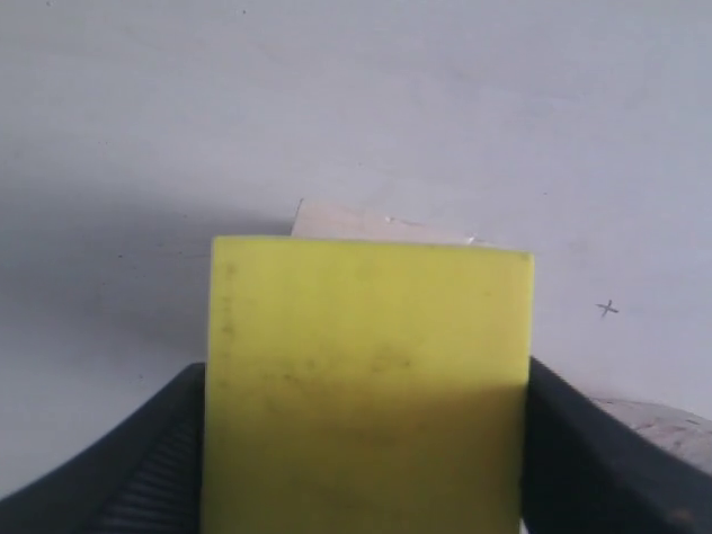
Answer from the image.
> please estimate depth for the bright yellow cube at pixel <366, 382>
3.8 inches
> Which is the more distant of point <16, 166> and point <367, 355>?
point <16, 166>
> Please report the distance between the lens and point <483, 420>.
3.9 inches
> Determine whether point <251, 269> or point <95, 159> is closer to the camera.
point <251, 269>
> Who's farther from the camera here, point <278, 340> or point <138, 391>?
point <138, 391>
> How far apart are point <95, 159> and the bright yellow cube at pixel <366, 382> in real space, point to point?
9.4 inches
